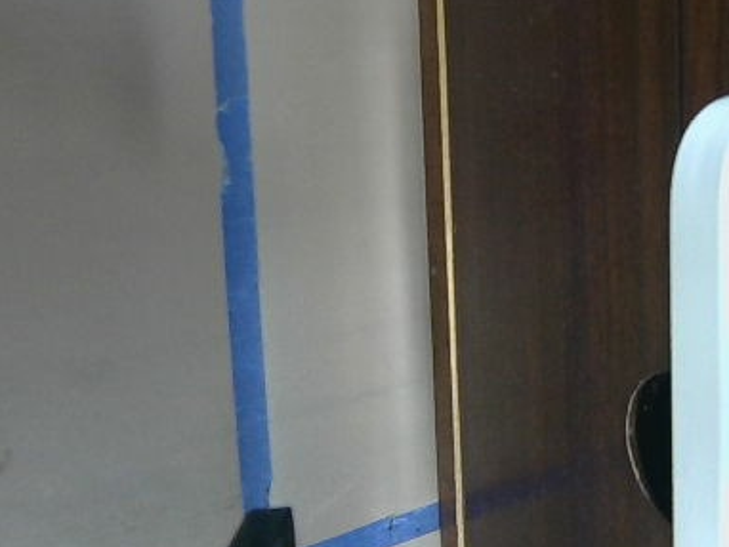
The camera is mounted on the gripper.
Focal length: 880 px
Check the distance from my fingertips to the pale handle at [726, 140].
The fingertips are 7.5 cm from the pale handle at [726, 140].

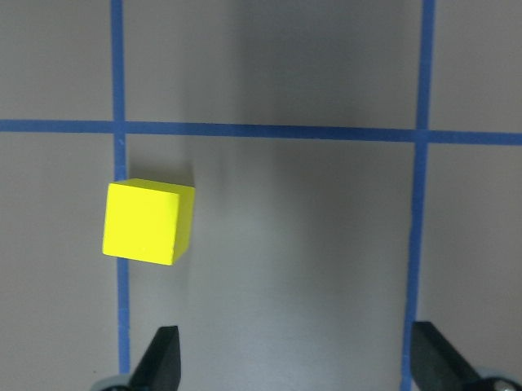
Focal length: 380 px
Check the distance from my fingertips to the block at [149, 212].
The fingertips are 13.9 cm from the block at [149, 212].

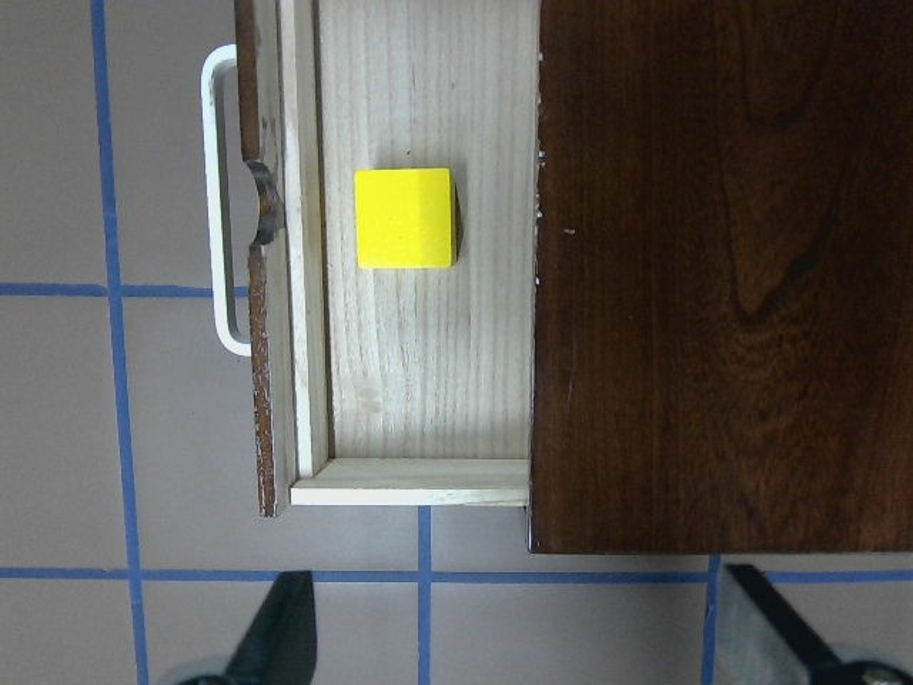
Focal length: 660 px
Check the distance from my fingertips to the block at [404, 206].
The fingertips are 22.1 cm from the block at [404, 206].

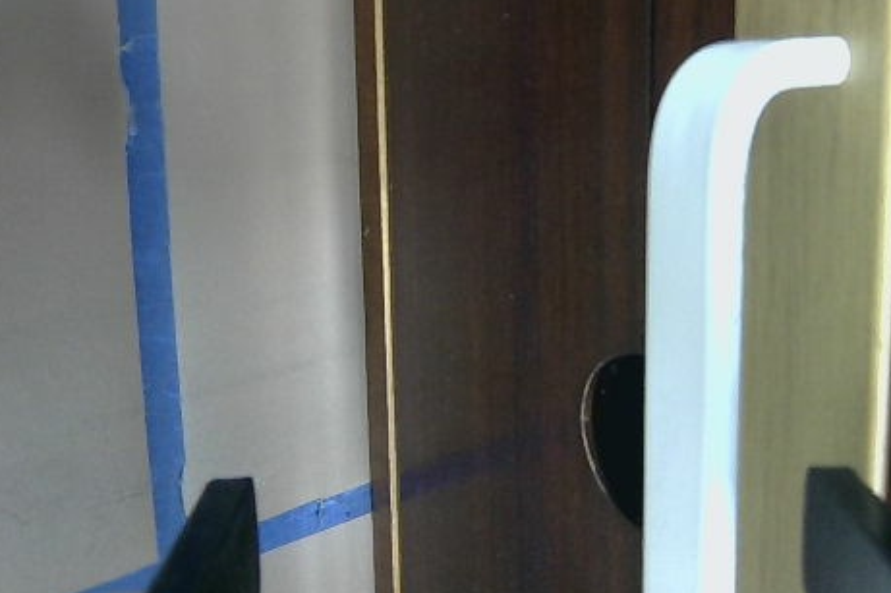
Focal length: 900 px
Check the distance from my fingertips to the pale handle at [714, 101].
The fingertips are 7.9 cm from the pale handle at [714, 101].

